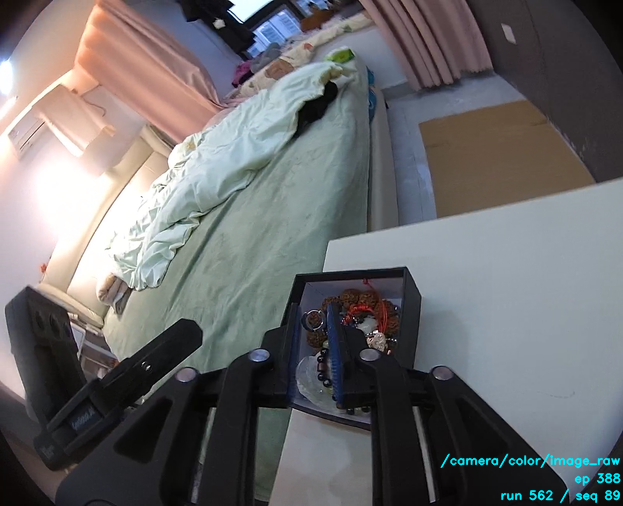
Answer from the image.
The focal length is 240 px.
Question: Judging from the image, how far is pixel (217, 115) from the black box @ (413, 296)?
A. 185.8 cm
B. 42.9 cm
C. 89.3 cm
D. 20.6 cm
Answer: A

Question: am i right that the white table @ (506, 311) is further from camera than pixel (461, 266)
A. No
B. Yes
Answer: A

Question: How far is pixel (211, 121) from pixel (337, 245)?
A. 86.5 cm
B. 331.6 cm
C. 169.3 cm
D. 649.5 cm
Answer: C

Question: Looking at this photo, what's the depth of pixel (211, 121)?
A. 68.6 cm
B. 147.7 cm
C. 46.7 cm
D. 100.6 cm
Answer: B

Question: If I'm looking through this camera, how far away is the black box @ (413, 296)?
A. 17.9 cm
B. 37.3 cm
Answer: A

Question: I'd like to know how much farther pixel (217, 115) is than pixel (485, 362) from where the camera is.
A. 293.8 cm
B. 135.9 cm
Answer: B

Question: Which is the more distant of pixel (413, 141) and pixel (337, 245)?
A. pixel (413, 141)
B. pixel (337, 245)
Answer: A

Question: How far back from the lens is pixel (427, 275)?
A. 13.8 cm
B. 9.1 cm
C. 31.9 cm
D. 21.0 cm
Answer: D

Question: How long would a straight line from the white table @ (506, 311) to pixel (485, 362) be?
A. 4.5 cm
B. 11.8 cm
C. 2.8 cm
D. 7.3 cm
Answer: A

